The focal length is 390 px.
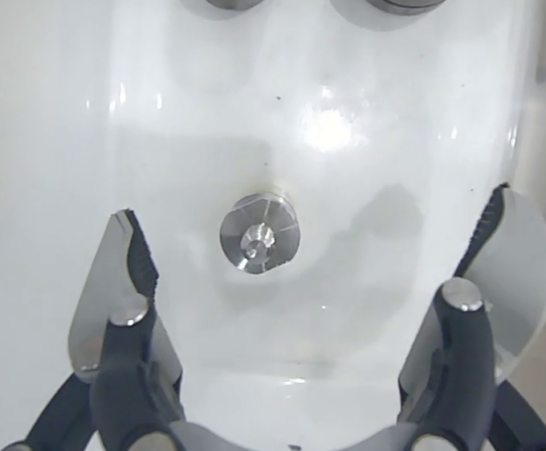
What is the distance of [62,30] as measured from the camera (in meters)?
0.15

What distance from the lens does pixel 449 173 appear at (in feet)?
0.53

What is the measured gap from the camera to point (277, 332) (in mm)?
178

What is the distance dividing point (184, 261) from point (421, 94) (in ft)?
0.41

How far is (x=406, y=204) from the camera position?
0.16m

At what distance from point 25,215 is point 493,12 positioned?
0.22m

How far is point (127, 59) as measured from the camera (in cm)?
15.5

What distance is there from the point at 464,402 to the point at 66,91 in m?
0.17

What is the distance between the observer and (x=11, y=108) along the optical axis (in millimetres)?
160

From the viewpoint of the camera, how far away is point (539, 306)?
0.262 ft

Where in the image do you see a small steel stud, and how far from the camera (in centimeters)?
(259, 244), 12.5 centimeters

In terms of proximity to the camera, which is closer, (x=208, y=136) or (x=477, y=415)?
(x=477, y=415)

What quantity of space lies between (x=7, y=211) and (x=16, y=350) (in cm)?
6.4

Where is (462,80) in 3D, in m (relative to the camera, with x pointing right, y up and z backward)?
(0.080, 0.062, -0.152)

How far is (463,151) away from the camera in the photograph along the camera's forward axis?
158 mm

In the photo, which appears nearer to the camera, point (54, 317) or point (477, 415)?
point (477, 415)

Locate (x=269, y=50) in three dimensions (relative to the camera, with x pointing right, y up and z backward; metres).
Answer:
(-0.002, 0.071, -0.153)

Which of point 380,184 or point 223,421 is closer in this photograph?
point 380,184
